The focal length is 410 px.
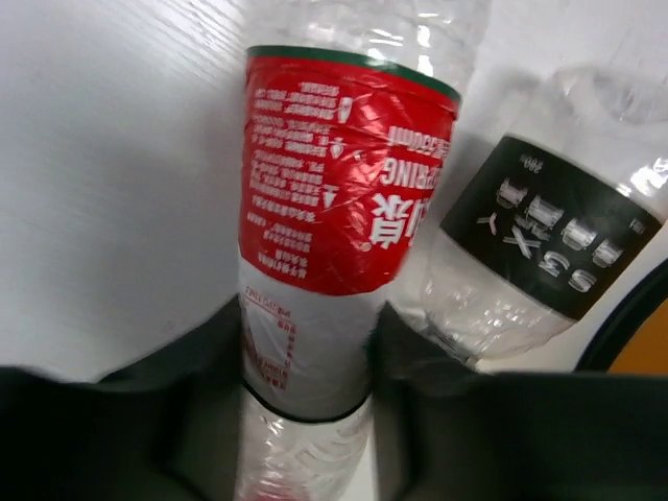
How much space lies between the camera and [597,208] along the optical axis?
12.5cm

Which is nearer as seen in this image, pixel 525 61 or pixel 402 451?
pixel 402 451

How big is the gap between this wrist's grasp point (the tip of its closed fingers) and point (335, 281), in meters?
0.05

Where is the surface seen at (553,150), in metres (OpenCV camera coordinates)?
(0.073, -0.033, 0.130)

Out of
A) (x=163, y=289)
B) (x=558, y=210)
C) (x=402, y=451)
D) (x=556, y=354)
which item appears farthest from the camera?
(x=556, y=354)

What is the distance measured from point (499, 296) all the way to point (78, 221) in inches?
5.87

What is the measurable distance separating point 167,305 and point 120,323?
0.02 metres

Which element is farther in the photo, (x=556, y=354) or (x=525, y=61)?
(x=556, y=354)

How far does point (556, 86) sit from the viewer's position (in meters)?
0.14

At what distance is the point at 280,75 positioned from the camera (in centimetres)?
8.9

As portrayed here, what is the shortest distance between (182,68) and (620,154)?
0.467ft

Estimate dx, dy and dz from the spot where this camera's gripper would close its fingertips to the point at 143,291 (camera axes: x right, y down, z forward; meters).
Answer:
(-0.065, -0.002, 0.008)

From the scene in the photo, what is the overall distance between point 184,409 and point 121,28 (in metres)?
0.12

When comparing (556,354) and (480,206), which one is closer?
(480,206)

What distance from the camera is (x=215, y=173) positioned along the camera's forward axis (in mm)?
149

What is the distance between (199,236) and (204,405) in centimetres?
8.7

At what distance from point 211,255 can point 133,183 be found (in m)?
0.04

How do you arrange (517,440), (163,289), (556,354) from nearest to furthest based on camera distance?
(517,440) < (163,289) < (556,354)

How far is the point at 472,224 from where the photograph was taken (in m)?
0.14

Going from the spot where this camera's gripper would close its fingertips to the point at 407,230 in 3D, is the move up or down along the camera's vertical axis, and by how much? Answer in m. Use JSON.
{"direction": "up", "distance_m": 0.023}

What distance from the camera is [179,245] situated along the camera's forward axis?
154 millimetres

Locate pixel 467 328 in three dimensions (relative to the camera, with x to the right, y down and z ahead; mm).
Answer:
(54, 28, 156)

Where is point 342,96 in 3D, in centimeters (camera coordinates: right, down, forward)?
(0.4, -3.3, 8.6)

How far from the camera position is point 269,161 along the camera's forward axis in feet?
0.31

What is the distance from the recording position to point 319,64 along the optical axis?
0.09 meters

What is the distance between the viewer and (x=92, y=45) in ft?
0.42

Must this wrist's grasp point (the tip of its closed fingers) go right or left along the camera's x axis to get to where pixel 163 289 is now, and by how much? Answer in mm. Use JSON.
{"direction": "left", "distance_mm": 58}
